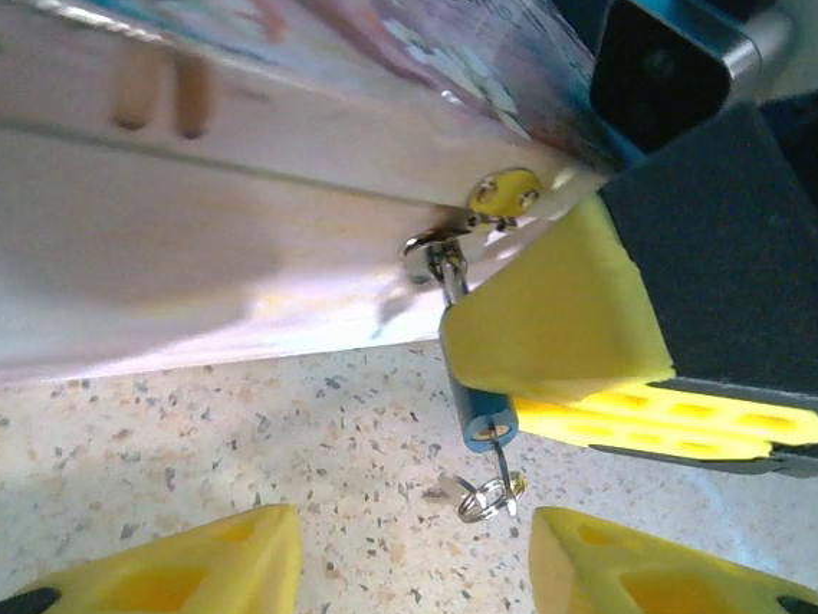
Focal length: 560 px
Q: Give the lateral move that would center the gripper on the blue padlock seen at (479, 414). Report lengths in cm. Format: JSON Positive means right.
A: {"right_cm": 1.2}
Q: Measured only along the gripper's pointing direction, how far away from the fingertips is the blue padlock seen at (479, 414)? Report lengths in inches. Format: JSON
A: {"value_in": 0.8}
